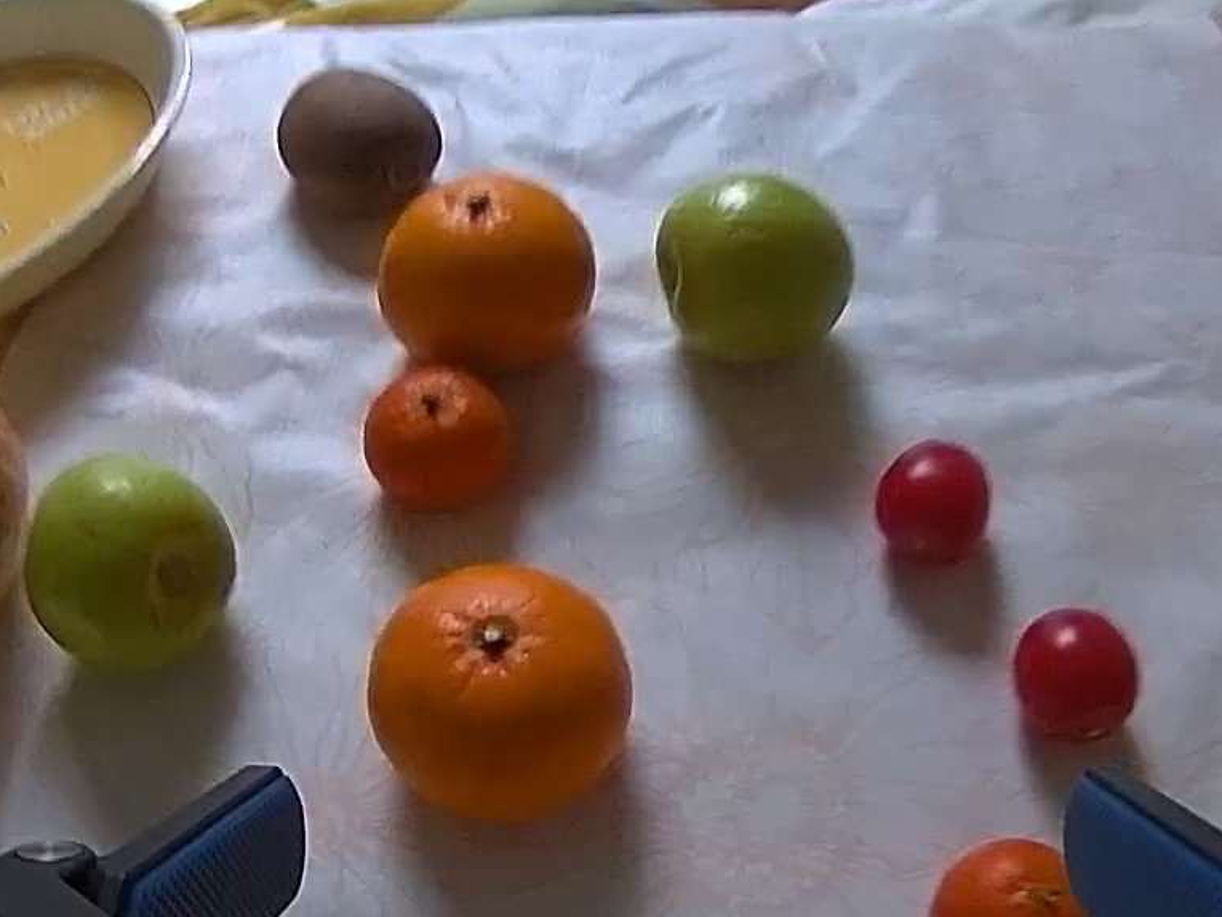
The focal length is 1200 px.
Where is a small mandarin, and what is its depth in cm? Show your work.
Position in the image: (439, 434)
Opposite edges: (362, 449), (514, 427)
Span in the image = sqrt((514 - 362)^2 + (449 - 427)^2) = 154 px
Actual span: about 4.0 cm
Depth = focal length * actual span / span in the image = 1200 * 4.0 / 154 = 31.2 cm
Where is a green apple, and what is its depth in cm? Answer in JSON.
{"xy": [130, 562], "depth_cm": 25.2}
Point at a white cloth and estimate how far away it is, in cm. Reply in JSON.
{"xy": [1062, 186], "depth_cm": 39.7}
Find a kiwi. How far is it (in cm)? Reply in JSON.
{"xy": [359, 141], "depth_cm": 35.8}
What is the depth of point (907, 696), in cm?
28.6
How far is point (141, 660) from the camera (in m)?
0.26
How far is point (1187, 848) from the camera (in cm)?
10.4
